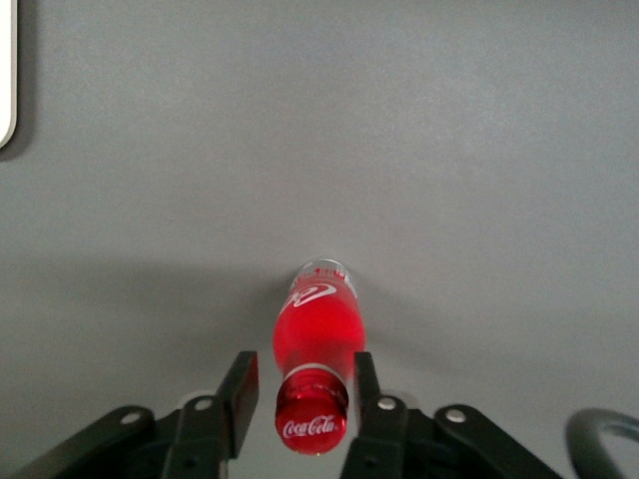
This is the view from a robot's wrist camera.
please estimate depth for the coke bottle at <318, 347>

6.9 in

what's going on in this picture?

a red bottle stands on a plain grey surface between the two black jaws of a gripper.

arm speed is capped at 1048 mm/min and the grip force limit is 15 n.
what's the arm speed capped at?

the arm speed is capped at 1048 mm/min.

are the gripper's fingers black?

yes, they're black.

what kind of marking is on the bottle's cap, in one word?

lettering

